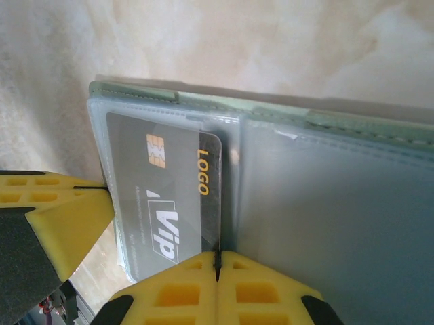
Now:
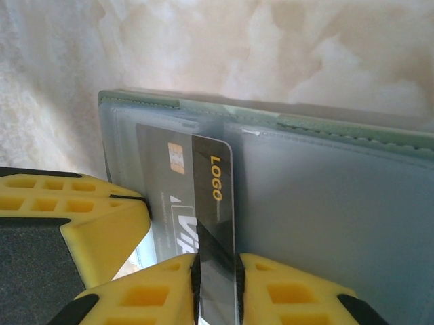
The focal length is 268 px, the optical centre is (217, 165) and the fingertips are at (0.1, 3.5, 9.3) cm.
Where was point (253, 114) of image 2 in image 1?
[275, 109]
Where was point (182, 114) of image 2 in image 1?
[182, 109]
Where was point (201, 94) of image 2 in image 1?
[210, 84]
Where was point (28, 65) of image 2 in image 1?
[12, 51]
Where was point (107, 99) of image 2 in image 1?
[98, 91]
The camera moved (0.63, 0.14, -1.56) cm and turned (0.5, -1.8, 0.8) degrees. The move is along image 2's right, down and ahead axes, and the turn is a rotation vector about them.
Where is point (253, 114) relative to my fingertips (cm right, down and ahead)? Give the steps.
Same point in image 1: (275, 109)
Lens distortion: small
With the camera's turn undone = (275, 109) rotated by (-0.5, 1.8, -0.8) degrees = (283, 110)
Parallax in x = 283 − 253 = 30 px
Pixels from centre = 283 − 217 = 66 px
Depth = (focal length × move right − pixels from centre × move ahead) ÷ parallax = (268 × 0.63 − 66 × (-1.56)) ÷ 30 = (168.84 − (-102.96)) ÷ 30 = 271.8 ÷ 30 = 9.1 cm
Right of the camera = (x − centre x) × depth ÷ focal length = (253 − 217) × 9.1 ÷ 268 = 1.2 cm
Down from the camera = (y − centre y) × depth ÷ focal length = (114 − 165) × 9.1 ÷ 268 = -1.7 cm
From the fingertips = (right, down, depth) − fingertips = (1.2, -1.7, 9.1) − (0.1, 3.5, 9.3) = (1.1, -5.2, -0.2) cm
If I closed now, would that point be between the fingertips? no
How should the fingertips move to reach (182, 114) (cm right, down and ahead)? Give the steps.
Same point in image 1: (182, 109)
Lens distortion: small
With the camera's turn undone = (182, 109) rotated by (-0.5, 1.8, -0.8) degrees = (190, 112)
Parallax in x = 190 − 182 = 8 px, too small to triangulate
Depth ≈ 9.8 cm
Right of the camera = (x − centre x) × depth ÷ focal length = (182 − 217) × 9.8 ÷ 268 = -1.3 cm
Down from the camera = (y − centre y) × depth ÷ focal length = (114 − 165) × 9.8 ÷ 268 = -1.9 cm
From the fingertips = (right, down, depth) − fingertips = (-1.3, -1.9, 9.8) − (0.1, 3.5, 9.3) = (-1.4, -5.4, 0.5) cm
If I closed now, would that point be between the fingertips? no
